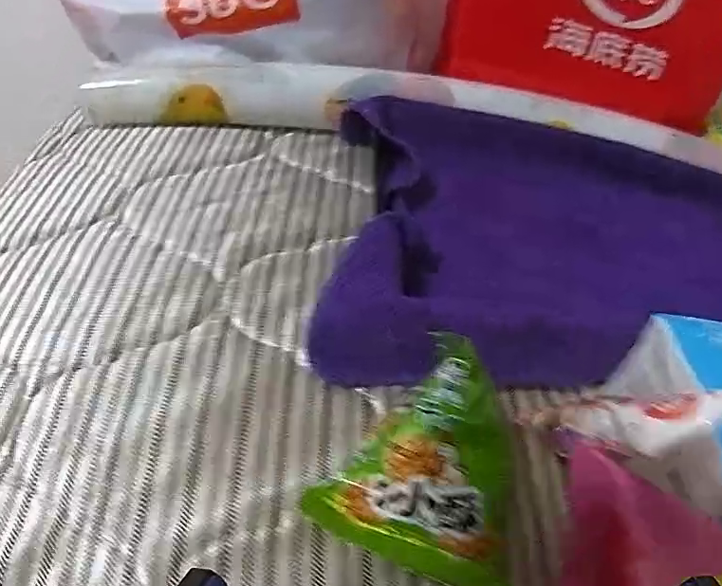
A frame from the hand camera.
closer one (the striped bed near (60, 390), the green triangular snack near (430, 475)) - the green triangular snack
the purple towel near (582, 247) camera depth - 327 millimeters
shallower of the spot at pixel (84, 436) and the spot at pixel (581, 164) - the spot at pixel (84, 436)
